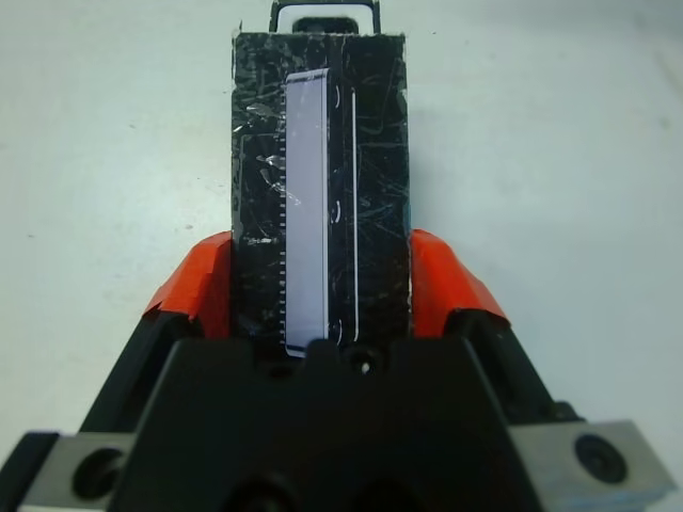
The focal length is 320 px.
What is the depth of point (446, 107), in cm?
18.7
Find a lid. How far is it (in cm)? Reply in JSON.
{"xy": [319, 203], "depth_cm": 11.0}
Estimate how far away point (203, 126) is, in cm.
18.7
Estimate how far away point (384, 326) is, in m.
0.11
